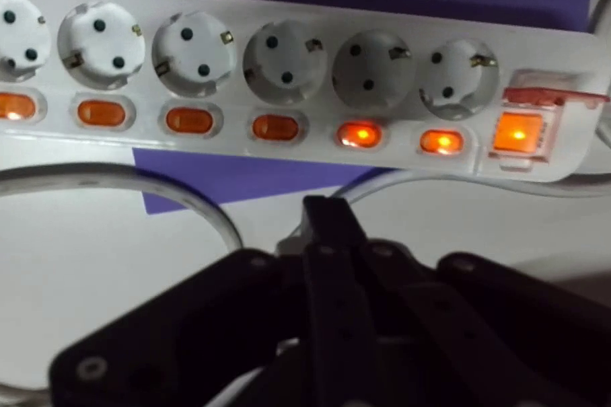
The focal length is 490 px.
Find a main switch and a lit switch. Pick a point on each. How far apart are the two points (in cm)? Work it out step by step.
Main switch: pixel (518, 133), depth ≈ 24.6 cm
Lit switch: pixel (358, 133), depth ≈ 24.2 cm
Gap in the image plane ≈ 8.1 cm
Depth gap = 24.6 − 24.2 = 0.4 cm
Distance = √(gap in the image plane² + depth gap²) = √(8.1² + 0.4²) = 8.1 cm
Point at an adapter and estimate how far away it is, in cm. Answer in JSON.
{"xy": [240, 99], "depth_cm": 23.6}
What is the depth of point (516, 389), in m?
0.073
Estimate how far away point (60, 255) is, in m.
0.297
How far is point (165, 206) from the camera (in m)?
0.289
